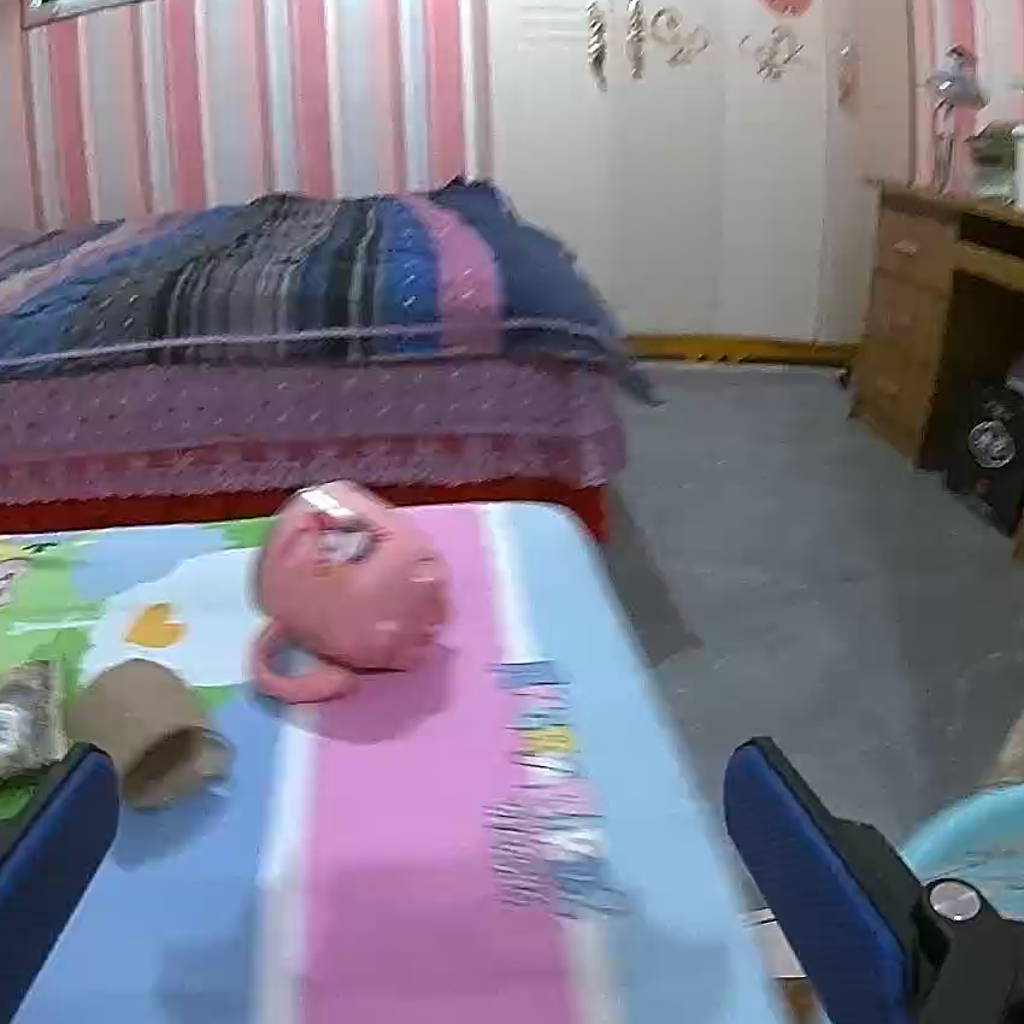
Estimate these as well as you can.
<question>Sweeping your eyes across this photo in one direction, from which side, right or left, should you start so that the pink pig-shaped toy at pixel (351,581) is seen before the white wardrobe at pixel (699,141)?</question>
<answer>left</answer>
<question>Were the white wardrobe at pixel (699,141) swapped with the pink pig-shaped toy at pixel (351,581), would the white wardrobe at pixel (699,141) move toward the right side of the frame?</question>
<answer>no</answer>
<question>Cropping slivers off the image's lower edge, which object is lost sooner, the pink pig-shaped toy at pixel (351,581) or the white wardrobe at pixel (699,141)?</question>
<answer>the pink pig-shaped toy</answer>
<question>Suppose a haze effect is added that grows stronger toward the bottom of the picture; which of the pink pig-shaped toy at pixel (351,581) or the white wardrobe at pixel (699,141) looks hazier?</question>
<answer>the pink pig-shaped toy</answer>
